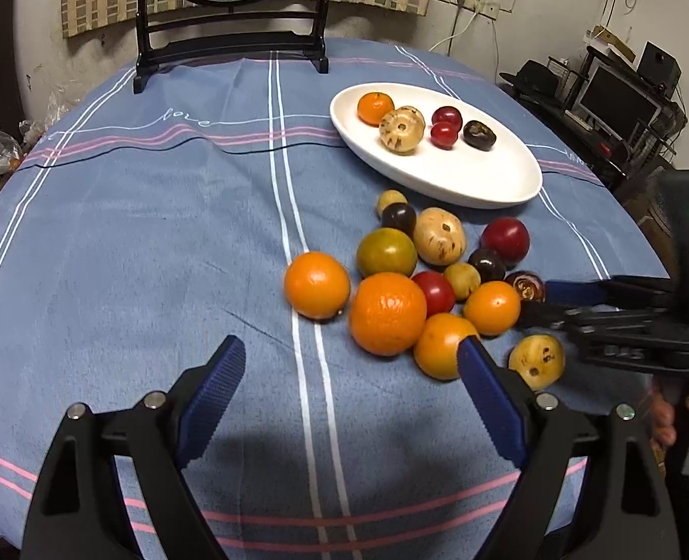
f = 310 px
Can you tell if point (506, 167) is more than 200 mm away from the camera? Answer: Yes
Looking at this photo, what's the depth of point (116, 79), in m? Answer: 0.361 m
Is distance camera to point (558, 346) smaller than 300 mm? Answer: Yes
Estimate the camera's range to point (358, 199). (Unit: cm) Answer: 25.5 cm
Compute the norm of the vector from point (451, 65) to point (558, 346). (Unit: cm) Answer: 69.8 cm
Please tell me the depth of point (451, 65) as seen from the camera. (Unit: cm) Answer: 56.7 cm
